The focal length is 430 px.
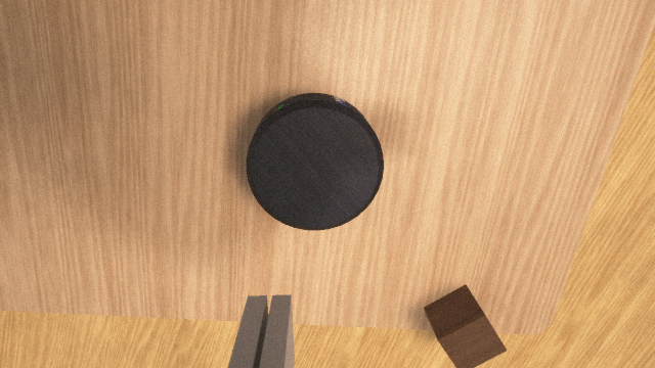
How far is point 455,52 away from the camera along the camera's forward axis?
275 millimetres

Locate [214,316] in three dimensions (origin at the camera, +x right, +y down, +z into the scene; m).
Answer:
(-0.088, 0.104, 0.335)

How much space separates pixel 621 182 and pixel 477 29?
0.533ft

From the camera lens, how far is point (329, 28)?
0.870ft

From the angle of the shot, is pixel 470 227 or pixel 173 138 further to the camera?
pixel 470 227

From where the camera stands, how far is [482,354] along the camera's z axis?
12.39 inches

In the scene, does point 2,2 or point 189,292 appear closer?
point 2,2

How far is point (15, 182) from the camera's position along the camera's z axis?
0.944 feet

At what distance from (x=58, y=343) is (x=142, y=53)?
0.240 m

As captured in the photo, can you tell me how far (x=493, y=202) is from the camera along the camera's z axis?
314 mm

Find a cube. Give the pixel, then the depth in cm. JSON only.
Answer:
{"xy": [464, 329], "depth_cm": 30.6}

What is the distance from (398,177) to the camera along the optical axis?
30.3cm

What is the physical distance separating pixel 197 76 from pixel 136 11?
0.049 m

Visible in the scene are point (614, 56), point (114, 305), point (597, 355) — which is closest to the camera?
point (614, 56)

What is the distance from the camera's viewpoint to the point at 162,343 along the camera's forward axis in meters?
0.343

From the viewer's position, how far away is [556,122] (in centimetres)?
29.5

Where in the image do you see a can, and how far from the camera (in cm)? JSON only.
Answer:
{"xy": [314, 162], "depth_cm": 25.8}

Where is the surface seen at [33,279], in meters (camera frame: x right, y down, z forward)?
(-0.216, 0.070, 0.314)

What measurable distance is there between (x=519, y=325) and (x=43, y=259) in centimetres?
37.3
